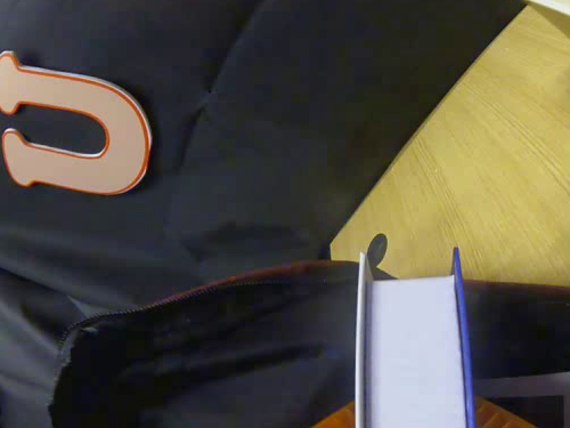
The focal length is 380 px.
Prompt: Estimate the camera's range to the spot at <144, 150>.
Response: approx. 21.2in

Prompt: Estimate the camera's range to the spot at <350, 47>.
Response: approx. 18.1in

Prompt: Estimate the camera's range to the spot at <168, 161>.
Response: approx. 21.8in

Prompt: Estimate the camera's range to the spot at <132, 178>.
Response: approx. 22.5in

